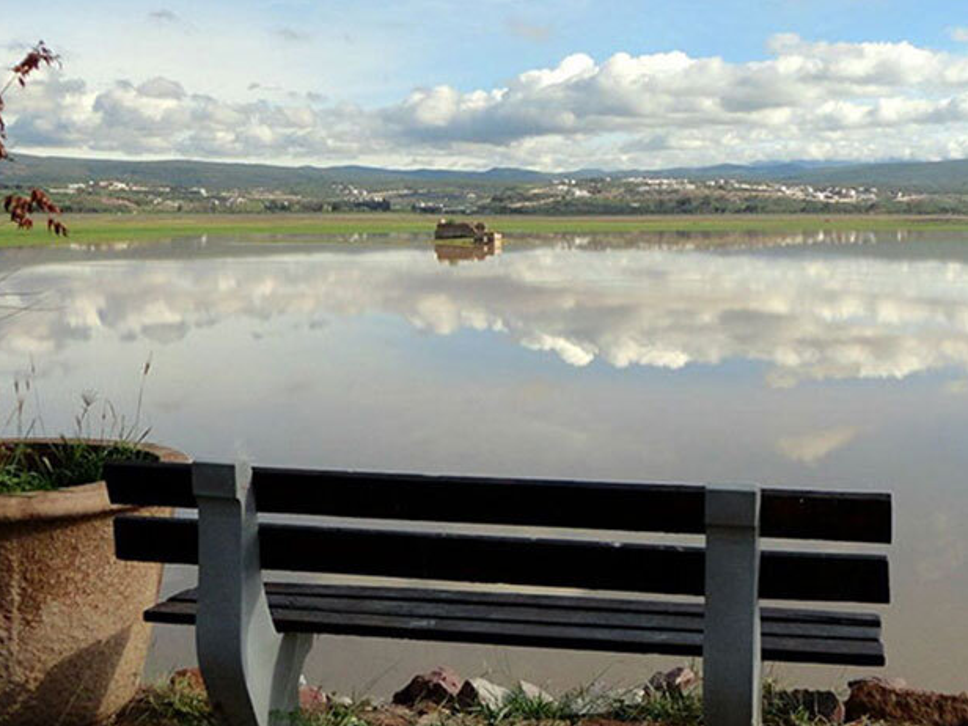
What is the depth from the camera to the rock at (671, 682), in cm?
530.5
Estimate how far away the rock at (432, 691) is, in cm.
530.5
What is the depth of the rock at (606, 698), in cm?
475.0
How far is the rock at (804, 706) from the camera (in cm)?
469.5
